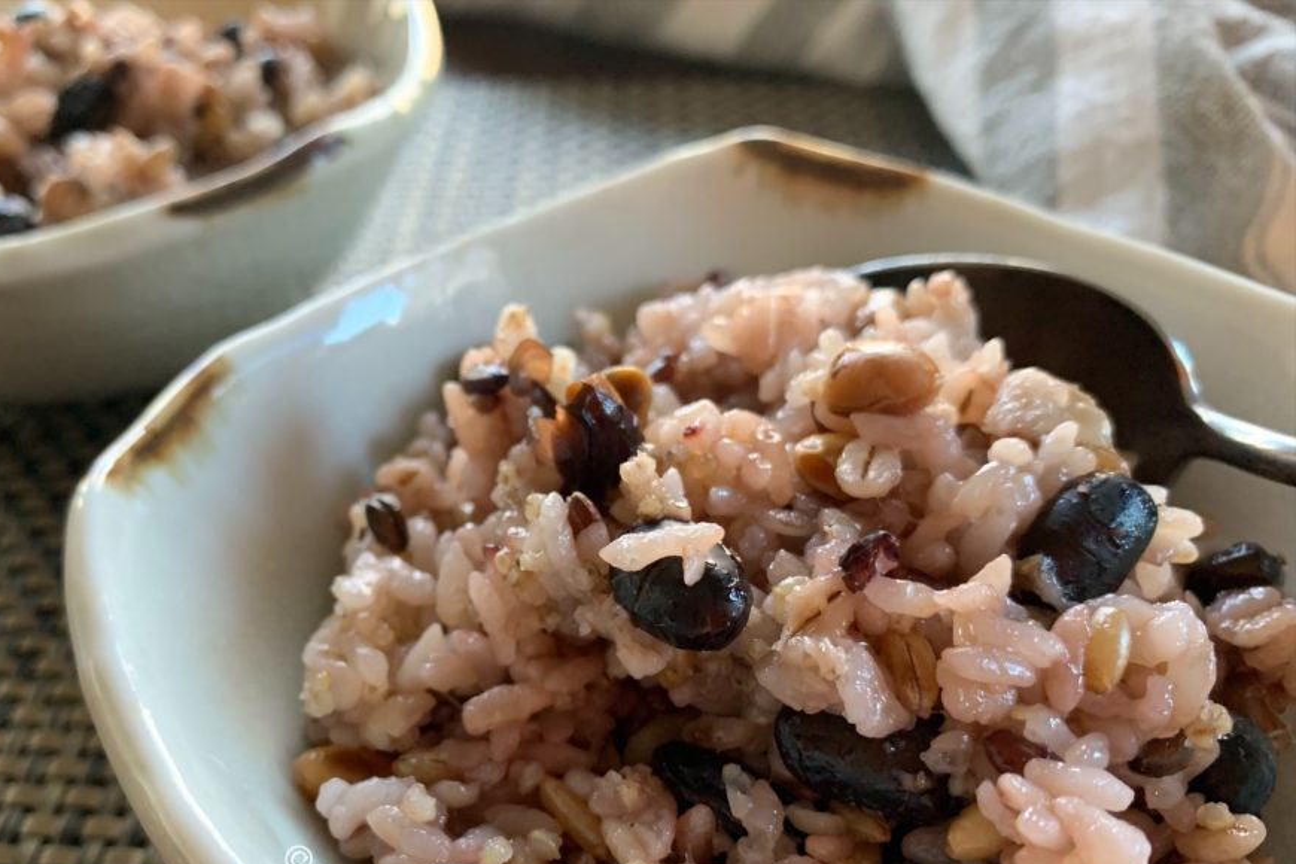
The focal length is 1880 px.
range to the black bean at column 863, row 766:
15.2 cm
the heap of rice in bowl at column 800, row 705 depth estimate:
15.4 cm
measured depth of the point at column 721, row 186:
21.5 cm
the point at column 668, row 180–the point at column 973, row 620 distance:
8.1 cm
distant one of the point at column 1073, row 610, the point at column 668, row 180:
the point at column 668, row 180
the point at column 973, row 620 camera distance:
15.2 cm
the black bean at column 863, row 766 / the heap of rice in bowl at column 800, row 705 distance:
0.7 cm
